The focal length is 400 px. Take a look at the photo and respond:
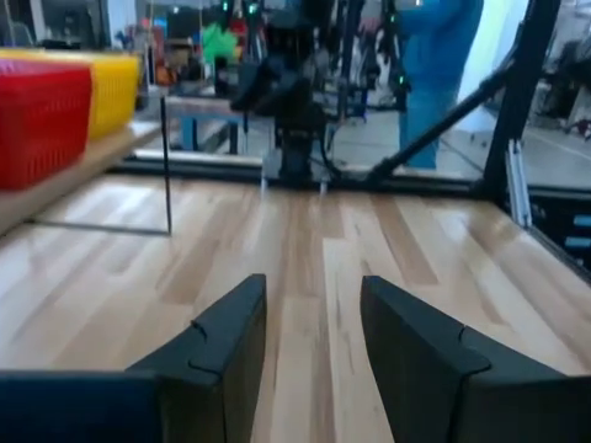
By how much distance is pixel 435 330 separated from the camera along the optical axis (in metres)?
0.074

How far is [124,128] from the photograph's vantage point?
43.2 cm

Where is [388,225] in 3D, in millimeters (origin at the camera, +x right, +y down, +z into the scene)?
(141, 7, 613)

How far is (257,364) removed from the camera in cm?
8.9

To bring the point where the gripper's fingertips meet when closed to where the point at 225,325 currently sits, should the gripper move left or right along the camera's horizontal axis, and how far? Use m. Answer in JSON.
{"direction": "left", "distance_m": 0.020}

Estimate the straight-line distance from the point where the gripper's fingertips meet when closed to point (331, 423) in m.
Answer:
0.212

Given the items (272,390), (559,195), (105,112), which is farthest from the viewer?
(559,195)

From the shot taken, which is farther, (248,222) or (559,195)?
(559,195)

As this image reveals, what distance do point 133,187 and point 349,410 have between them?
549 mm

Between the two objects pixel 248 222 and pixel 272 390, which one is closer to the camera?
pixel 272 390

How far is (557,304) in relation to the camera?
1.443 feet

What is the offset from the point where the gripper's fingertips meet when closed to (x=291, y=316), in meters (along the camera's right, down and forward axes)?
(-0.012, 0.073, 0.280)

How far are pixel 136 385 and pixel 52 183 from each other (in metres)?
0.286

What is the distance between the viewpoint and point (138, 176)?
2.451 feet

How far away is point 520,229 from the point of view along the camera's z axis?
634 mm

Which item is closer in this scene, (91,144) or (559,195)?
(91,144)

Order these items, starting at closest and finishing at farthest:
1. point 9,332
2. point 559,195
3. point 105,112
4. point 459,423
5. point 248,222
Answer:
1. point 459,423
2. point 9,332
3. point 105,112
4. point 248,222
5. point 559,195

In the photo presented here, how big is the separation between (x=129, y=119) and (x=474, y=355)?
1.492ft

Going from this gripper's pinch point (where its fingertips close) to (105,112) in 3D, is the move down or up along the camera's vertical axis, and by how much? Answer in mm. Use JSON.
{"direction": "up", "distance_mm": 126}

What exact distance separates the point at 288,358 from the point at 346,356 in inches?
1.99

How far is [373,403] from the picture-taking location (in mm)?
301

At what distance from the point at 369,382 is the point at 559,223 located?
664mm

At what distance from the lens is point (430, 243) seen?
22.28 inches

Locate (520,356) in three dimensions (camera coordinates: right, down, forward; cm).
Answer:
(3.6, 2.2, 6.5)

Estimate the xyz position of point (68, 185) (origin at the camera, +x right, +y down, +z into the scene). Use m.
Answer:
(-0.166, -0.026, 0.285)

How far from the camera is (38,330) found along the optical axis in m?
0.346

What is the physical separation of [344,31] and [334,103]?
0.120 m
